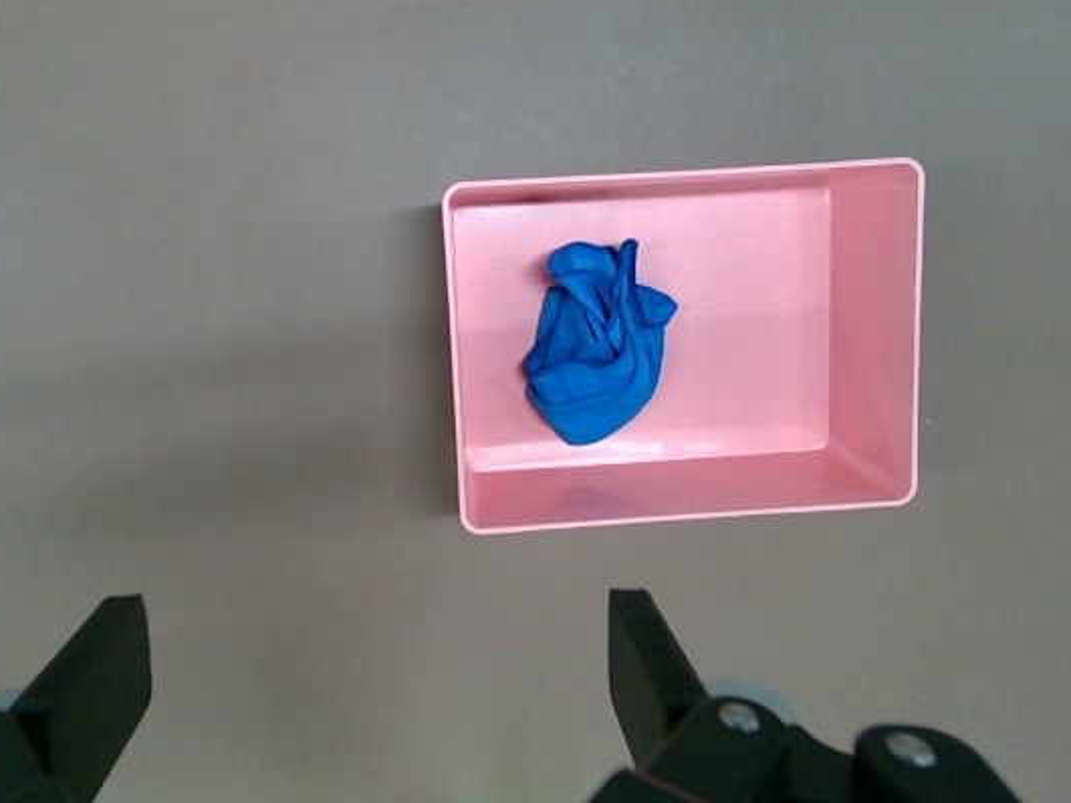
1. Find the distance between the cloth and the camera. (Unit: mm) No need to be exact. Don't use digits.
five hundred eighty-one millimetres
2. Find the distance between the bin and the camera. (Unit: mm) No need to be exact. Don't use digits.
five hundred seventy-seven millimetres
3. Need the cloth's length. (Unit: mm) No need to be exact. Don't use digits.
one hundred sixty millimetres
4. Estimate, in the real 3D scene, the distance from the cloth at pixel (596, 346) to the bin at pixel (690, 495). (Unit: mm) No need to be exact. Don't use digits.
one hundred thirty-one millimetres
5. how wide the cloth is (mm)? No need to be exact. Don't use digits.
ninety-seven millimetres
